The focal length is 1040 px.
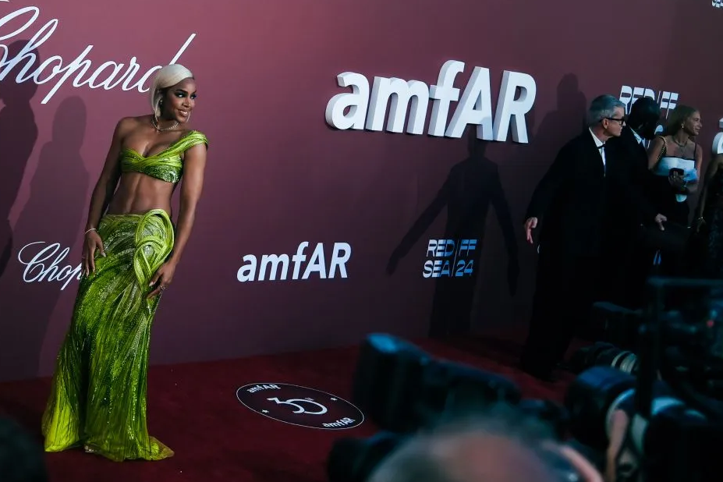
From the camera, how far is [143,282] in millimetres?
3839

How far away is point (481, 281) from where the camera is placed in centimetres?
701

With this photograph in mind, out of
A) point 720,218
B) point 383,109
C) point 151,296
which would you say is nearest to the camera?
point 151,296

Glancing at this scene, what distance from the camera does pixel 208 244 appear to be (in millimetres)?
5138

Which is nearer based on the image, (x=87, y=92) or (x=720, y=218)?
(x=87, y=92)

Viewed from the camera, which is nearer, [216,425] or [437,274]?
[216,425]

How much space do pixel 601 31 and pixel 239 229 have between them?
10.7ft

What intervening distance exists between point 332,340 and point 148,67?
6.94 ft

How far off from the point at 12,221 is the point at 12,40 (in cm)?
73

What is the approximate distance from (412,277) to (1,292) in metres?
2.81

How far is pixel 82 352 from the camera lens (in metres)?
3.88

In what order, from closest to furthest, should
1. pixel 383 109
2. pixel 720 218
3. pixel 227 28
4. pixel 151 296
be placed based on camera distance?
pixel 151 296 < pixel 227 28 < pixel 383 109 < pixel 720 218

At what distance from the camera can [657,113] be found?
21.6ft

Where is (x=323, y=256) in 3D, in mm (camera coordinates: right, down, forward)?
(-214, 89, 5786)

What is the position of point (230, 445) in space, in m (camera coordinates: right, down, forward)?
(-0.53, 0.83, 4.18)

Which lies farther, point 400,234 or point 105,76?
point 400,234

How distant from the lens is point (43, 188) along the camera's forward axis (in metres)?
4.34

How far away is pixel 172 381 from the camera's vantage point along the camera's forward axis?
487 cm

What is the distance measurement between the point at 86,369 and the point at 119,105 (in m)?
1.24

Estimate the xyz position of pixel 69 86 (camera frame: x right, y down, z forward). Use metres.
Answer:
(-1.22, -0.65, 4.32)

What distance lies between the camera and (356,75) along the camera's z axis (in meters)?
5.59

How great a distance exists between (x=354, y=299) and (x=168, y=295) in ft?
4.53

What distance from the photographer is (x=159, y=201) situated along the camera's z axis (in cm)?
391
